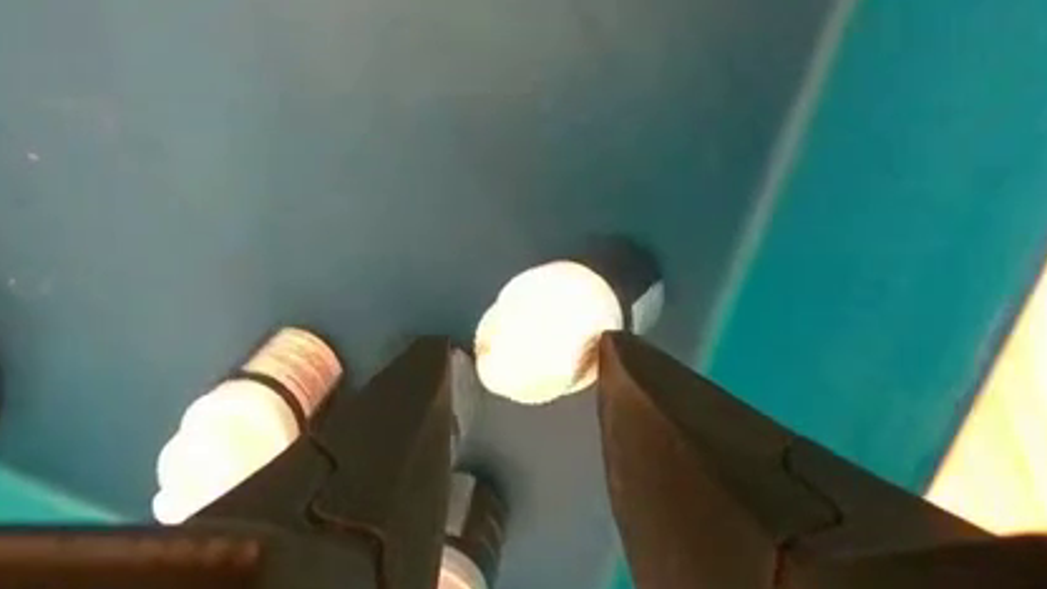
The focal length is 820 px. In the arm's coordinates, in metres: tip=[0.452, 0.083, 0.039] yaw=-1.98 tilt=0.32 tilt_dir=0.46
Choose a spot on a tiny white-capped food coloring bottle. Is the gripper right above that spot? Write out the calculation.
Tiny white-capped food coloring bottle: pixel (544, 330)
Spot straight below the gripper: (531, 373)
Error right in the image: about 0.002 m
Error up in the image: about 0.006 m
Image right, in the arm's axes = (cos(yaw), sin(yaw)) = (cos(-1.98), sin(-1.98)) = (-0.398, -0.917)
Image up, in the arm's axes = (-sin(yaw), cos(yaw)) = (0.917, -0.398)
Move = error right * image right + error up * image up = 0.002 * (-0.398, -0.917) + 0.006 * (0.917, -0.398) = (0.005, -0.004) m
Target = tip + move = (0.452, 0.083) + (0.005, -0.004) = (0.457, 0.079) m
Distance to move = sqrt(0.005^2 + (-0.004)^2) = 0.006 m
Lined up (within 0.02 m)? 0.006 < 0.02, so yes
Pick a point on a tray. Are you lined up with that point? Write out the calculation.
Tray: pixel (398, 49)
Spot straight below the gripper: (531, 373)
Error right in the image: about -0.029 m
Error up in the image: about 0.046 m
Image right, in the arm's axes = (cos(yaw), sin(yaw)) = (cos(-1.98), sin(-1.98)) = (-0.398, -0.917)
Image up, in the arm's axes = (-sin(yaw), cos(yaw)) = (0.917, -0.398)
Move = error right * image right + error up * image up = -0.029 * (-0.398, -0.917) + 0.046 * (0.917, -0.398) = (0.054, 0.008) m
Target = tip + move = (0.452, 0.083) + (0.054, 0.008) = (0.506, 0.091) m
Distance to move = sqrt(0.054^2 + 0.008^2) = 0.055 m
Lined up (within 0.02 m)? 0.055 >= 0.02, so no
